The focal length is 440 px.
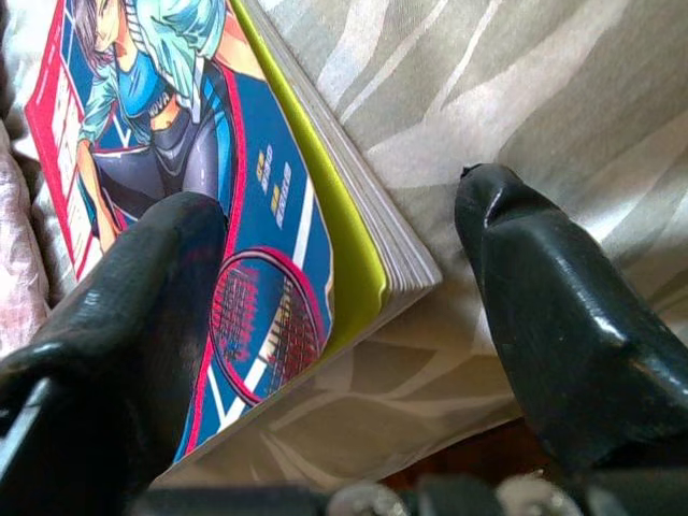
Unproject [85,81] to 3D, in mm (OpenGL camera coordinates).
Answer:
(-104, 71, -176)

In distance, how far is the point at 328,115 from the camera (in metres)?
0.11

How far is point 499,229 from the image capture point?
75 millimetres

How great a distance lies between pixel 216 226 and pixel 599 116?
7.9 cm

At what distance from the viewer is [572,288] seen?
0.193 ft

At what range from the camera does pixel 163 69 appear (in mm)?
137

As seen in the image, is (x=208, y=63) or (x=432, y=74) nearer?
(x=432, y=74)

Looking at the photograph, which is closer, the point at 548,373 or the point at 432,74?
the point at 548,373

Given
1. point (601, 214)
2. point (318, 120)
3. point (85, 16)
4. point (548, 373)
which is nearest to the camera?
point (548, 373)

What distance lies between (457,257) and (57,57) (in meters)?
0.20

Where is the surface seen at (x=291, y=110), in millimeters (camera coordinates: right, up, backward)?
(-12, 37, -110)

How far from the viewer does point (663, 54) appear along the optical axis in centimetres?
7.6

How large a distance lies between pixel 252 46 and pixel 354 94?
3.3 cm

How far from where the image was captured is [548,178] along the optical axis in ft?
0.30

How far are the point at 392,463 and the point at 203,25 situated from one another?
0.16m

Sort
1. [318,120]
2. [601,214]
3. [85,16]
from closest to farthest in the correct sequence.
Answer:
[601,214]
[318,120]
[85,16]

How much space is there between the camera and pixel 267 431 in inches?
5.98

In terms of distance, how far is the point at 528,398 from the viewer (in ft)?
0.24

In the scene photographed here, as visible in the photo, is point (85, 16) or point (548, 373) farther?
point (85, 16)

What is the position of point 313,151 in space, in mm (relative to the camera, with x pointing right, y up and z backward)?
(-7, 25, -105)

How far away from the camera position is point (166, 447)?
66mm

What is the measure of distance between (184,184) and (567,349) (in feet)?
0.37

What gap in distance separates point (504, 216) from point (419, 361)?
5.6 centimetres
